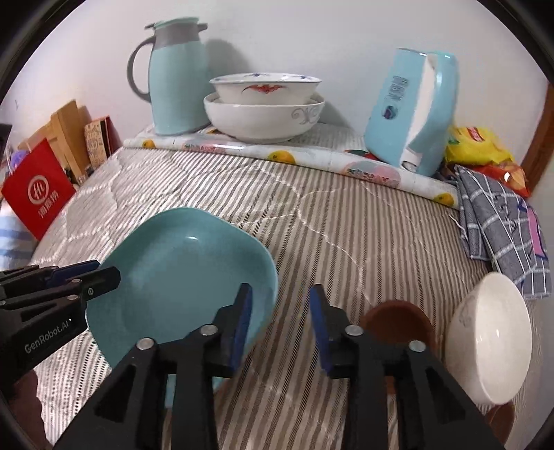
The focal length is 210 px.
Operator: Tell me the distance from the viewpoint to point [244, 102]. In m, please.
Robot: 0.243 meters
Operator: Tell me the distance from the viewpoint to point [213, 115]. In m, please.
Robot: 0.259 meters
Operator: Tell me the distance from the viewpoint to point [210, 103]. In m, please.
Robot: 0.243 meters
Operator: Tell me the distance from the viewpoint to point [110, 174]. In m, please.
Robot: 0.275 meters
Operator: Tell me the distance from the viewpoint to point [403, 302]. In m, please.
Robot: 0.141 meters
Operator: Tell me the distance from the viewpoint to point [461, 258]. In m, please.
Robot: 0.201 meters
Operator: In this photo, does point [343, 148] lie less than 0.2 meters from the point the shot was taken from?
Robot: no
